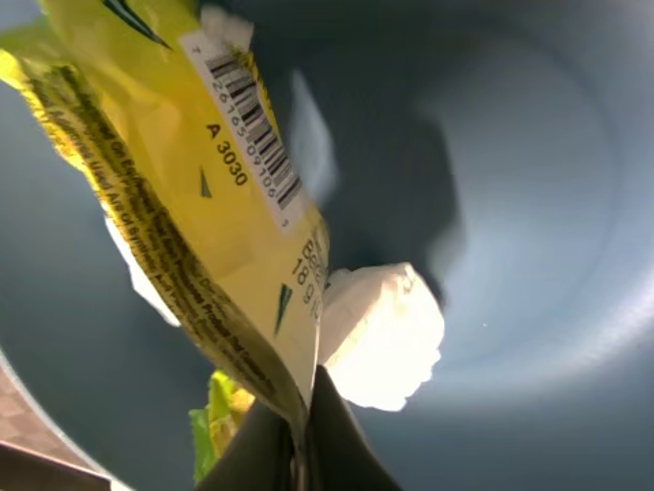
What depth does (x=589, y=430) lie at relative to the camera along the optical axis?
5.66 inches

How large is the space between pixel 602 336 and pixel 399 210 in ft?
0.242

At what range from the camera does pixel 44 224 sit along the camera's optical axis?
0.096 metres

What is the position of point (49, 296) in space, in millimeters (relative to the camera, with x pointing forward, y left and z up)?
(103, 69, -13)

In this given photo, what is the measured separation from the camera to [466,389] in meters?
0.159

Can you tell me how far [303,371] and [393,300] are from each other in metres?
0.051

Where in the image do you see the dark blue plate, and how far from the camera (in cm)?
(564, 205), 12.8 cm

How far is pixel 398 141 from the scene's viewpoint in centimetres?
12.1

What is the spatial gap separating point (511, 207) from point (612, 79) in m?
0.038

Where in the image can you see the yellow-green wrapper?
[196,177]

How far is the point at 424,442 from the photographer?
0.530ft

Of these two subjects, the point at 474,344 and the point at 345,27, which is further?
the point at 474,344

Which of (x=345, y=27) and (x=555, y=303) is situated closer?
(x=345, y=27)

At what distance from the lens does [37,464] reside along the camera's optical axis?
20.3 centimetres

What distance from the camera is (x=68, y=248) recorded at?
104 mm

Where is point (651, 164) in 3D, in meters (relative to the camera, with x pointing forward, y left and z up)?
(0.118, -0.082, 0.020)

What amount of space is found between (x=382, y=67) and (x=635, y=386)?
118 mm

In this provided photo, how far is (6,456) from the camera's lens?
0.200 meters
